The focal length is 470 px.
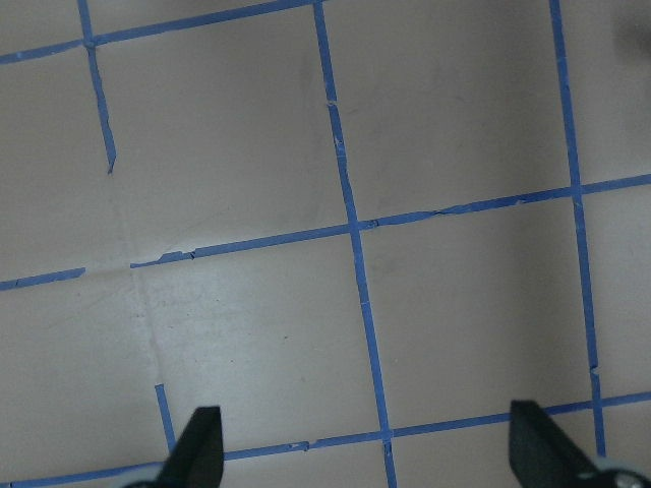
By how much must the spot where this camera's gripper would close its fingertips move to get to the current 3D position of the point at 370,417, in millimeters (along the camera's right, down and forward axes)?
(38, 141, 382)

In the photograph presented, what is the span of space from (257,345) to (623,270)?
40.9cm

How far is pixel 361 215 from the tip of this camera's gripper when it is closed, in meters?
0.366

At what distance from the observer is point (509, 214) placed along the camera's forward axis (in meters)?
0.508

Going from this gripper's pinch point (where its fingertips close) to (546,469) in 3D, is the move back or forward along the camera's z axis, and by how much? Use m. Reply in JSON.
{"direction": "back", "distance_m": 0.040}

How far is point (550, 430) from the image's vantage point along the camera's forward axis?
0.124 m

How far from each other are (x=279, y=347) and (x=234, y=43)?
0.332 metres

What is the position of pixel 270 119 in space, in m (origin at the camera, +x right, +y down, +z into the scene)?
(-0.061, -0.133, 0.504)

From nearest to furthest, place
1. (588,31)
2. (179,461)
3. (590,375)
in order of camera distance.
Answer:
(179,461) → (588,31) → (590,375)

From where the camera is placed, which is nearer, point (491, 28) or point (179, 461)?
point (179, 461)

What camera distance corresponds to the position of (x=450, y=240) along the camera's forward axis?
514 mm

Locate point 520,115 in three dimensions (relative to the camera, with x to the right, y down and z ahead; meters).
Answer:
(0.202, -0.135, 0.495)

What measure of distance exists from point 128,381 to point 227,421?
0.123m

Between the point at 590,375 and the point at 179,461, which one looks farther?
the point at 590,375

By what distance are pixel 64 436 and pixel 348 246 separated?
1.326ft

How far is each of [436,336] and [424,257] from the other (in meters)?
0.090

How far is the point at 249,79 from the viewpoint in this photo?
0.499 metres

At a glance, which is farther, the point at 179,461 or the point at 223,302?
the point at 223,302

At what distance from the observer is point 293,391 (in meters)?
0.541

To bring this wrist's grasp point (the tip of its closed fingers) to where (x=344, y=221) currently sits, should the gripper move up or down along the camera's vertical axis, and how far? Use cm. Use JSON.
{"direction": "up", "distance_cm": 8.3}

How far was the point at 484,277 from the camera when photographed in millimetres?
518

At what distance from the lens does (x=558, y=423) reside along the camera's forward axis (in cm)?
53.6

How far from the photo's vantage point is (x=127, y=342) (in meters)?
0.540

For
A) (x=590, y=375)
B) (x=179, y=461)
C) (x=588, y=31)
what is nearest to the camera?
(x=179, y=461)

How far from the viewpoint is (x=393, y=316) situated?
0.527 metres

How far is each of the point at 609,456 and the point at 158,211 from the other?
58.2 cm

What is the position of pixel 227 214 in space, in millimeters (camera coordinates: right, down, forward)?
(-110, -33, 518)
